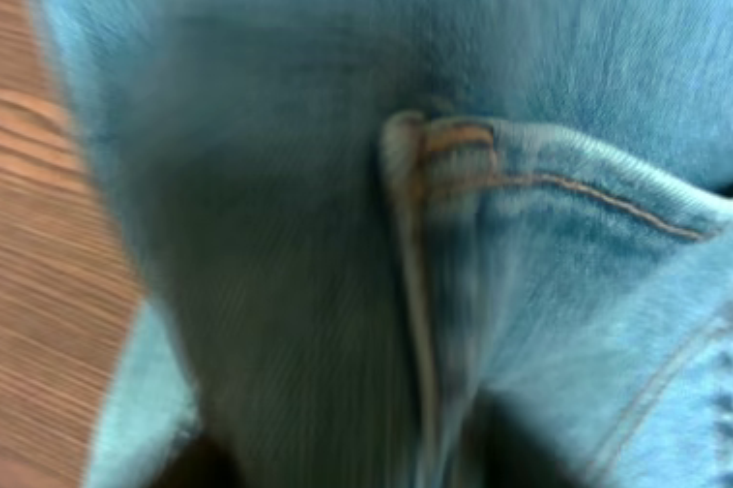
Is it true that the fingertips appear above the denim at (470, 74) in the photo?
no
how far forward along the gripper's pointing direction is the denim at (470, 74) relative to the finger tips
17.1 cm
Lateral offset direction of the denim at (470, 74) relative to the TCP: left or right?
right
